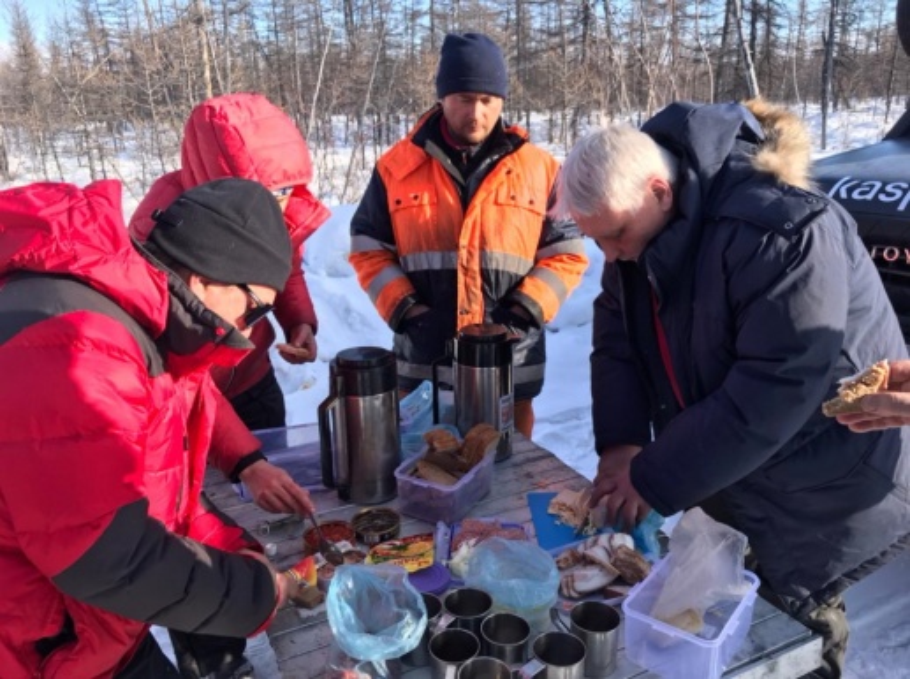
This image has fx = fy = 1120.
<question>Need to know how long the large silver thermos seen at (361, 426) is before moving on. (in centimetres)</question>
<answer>29 cm</answer>
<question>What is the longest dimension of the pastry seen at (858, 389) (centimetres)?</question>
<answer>12 cm</answer>
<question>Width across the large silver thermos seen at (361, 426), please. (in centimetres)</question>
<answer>14 cm</answer>
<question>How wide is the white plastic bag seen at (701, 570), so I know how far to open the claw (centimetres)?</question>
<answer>17 cm</answer>
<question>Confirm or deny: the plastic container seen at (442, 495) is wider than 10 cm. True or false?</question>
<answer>True</answer>
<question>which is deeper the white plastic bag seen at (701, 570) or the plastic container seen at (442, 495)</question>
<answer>The plastic container</answer>
